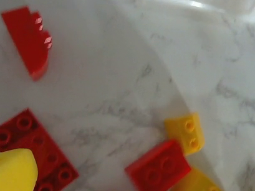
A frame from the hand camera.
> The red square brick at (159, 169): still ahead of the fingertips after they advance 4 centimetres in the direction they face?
Yes
